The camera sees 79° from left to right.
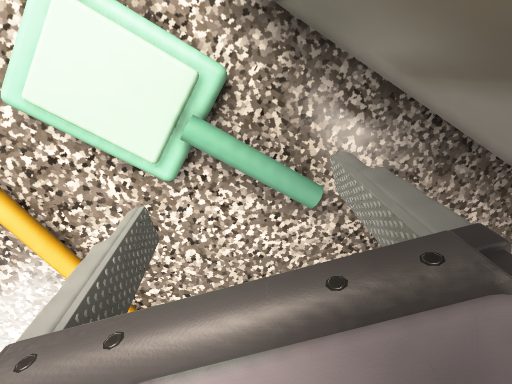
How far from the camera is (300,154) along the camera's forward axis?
0.898 feet

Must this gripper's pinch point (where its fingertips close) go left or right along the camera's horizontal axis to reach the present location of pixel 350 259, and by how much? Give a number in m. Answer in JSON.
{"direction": "right", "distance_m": 0.030}

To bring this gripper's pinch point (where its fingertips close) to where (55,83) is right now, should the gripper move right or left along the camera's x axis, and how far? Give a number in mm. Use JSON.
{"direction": "left", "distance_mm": 133}

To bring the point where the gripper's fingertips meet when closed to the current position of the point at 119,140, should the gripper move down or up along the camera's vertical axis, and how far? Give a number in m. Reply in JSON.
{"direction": "up", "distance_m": 0.043}

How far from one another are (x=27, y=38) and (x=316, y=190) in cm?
23.5

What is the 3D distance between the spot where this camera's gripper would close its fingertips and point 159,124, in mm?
98

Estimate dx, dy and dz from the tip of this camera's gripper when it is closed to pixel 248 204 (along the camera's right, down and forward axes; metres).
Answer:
(0.001, 0.008, 0.102)

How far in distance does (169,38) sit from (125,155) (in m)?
0.09

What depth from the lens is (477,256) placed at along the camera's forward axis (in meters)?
0.06

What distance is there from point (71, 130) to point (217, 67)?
0.12 meters

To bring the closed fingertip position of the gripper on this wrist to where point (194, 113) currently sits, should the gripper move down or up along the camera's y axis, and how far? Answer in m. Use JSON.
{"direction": "up", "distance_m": 0.064}

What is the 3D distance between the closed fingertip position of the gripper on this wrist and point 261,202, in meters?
0.10

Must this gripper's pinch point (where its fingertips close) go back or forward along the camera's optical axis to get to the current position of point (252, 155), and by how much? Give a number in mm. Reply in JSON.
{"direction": "forward", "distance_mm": 56}

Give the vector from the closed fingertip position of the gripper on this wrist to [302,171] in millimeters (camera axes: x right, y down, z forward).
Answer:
(50, -22, 94)

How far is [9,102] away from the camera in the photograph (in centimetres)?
22.9

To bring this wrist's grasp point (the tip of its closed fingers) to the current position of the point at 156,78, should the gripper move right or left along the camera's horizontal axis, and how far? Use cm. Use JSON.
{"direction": "left", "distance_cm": 6.3}

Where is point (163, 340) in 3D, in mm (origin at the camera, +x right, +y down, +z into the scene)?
(-19, 31, 65)

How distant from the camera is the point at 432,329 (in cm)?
5.0

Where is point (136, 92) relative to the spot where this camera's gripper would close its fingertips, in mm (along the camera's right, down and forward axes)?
(-78, -76, 40)

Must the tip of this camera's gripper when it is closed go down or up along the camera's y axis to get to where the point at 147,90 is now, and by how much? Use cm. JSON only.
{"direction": "up", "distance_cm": 7.7}
